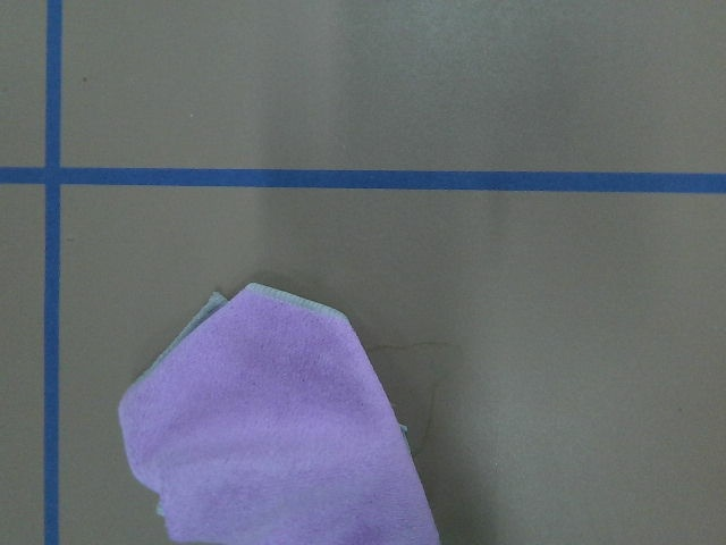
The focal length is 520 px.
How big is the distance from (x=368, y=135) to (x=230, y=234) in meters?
0.10

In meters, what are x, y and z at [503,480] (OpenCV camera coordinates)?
(0.077, 0.116, 0.290)

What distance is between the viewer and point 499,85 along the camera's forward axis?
0.28m

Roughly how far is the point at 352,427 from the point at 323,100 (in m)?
0.18

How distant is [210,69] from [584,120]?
0.690ft

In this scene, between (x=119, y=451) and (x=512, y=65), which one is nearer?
(x=512, y=65)

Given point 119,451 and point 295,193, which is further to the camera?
point 119,451

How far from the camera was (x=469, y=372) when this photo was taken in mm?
290

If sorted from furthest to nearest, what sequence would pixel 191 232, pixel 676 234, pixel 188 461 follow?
pixel 191 232
pixel 676 234
pixel 188 461

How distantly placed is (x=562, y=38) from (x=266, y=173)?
0.18 m

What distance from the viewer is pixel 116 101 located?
312 mm

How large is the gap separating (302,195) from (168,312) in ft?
0.35

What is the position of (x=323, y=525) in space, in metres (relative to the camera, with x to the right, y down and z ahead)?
(-0.021, 0.128, 0.265)

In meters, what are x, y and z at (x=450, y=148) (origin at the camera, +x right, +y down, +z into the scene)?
(0.047, -0.067, 0.286)

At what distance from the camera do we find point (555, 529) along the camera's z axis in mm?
287

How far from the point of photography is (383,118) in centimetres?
29.0

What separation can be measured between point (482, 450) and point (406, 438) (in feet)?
0.14

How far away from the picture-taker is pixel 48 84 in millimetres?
318

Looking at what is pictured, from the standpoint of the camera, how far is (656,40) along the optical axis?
0.884 ft

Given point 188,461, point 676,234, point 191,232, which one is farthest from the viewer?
point 191,232

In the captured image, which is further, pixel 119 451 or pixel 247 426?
pixel 119 451

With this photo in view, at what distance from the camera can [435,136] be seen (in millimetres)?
287

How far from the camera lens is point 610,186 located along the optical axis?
0.903ft
